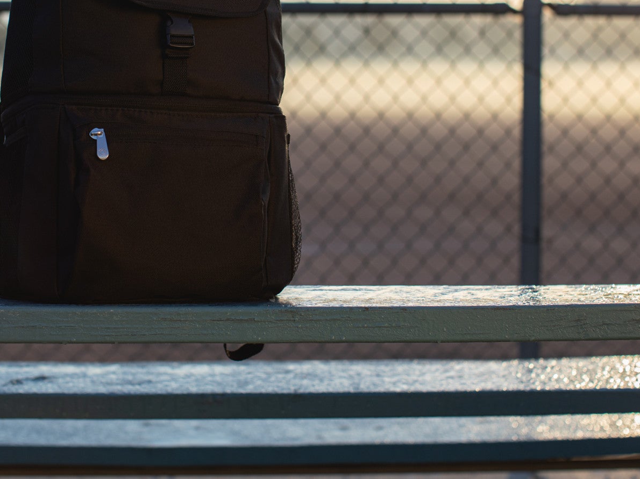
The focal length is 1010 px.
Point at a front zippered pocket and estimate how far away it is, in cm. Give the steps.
Pixel: (164, 205)
Endpoints: (58, 213), (269, 198)
Size in the image = √((269 - 58)² + (213 - 198)²) = 212 px
Physical size ≈ 22.7 cm
Distance = focal length · physical size / size in the image = 1010 · 22.7 / 212 = 108.1 cm
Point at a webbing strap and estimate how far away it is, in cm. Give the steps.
Pixel: (177, 55)
Endpoints: (173, 93), (180, 17)
Size in the image = √((180 - 173)² + (93 - 17)²) = 76 px
Physical size ≈ 8.4 cm
Distance = focal length · physical size / size in the image = 1010 · 8.4 / 76 = 111.6 cm
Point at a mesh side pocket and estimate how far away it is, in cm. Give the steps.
Pixel: (294, 217)
Endpoints: (288, 151), (296, 271)
Size in the image = √((296 - 288)² + (271 - 151)²) = 120 px
Physical size ≈ 14.1 cm
Distance = focal length · physical size / size in the image = 1010 · 14.1 / 120 = 118.7 cm
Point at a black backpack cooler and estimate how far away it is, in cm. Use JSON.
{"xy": [140, 111], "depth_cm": 108.7}
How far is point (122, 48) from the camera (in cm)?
108.5
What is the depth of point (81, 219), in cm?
104.9
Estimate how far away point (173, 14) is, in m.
1.10
